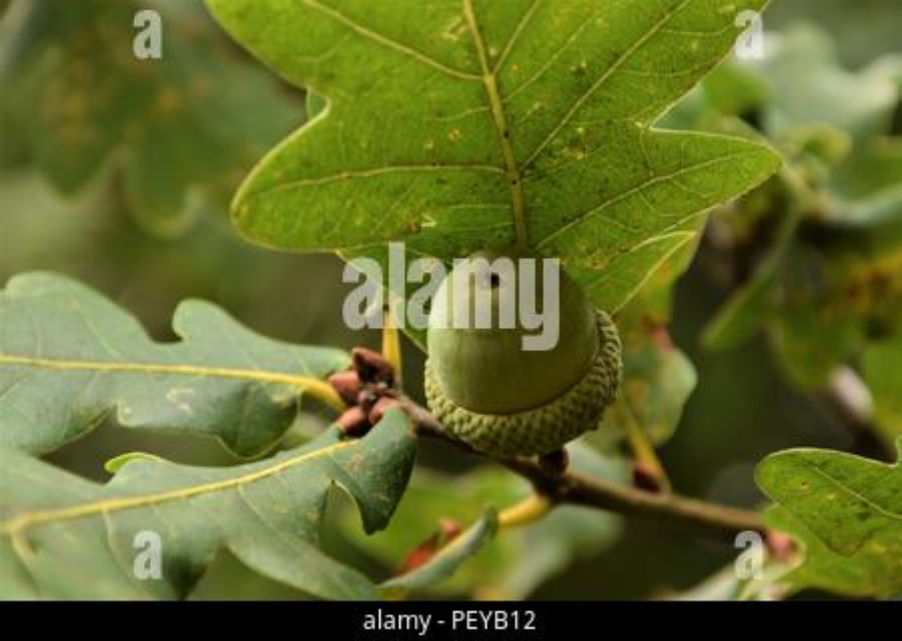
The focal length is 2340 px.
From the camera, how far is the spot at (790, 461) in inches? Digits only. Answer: 7.6
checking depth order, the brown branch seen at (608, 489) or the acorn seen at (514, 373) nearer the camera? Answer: acorn
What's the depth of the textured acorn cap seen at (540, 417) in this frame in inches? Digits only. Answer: 7.7
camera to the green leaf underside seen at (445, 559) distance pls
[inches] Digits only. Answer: 8.3
